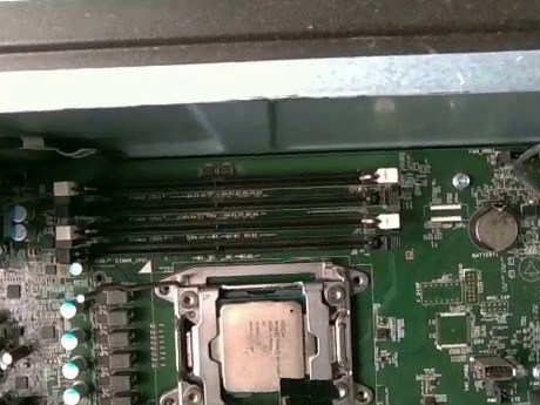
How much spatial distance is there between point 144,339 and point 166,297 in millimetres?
24

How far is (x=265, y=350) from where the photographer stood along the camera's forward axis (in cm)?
21.7

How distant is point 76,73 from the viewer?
0.257 feet

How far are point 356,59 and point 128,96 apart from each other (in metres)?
0.039

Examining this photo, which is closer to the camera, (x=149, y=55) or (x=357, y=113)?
(x=149, y=55)

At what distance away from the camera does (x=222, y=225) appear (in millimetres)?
225

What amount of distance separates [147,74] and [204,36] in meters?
0.012

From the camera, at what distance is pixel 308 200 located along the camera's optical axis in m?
0.224

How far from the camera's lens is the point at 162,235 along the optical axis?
0.741 ft

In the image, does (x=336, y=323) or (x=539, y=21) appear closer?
(x=539, y=21)

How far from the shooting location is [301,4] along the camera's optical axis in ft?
0.251

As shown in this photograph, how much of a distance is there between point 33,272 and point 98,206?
4.7cm

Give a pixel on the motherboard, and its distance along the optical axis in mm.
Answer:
(450, 326), 224 mm

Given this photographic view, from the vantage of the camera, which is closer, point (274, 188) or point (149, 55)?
point (149, 55)

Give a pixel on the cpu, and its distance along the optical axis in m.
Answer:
(262, 345), 0.217 m

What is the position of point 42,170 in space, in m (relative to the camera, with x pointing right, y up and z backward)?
(-0.112, 0.016, -0.228)

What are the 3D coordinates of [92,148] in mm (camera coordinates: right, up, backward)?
(-80, 24, -209)

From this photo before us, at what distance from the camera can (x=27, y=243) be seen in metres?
0.228

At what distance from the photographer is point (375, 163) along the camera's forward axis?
0.735ft
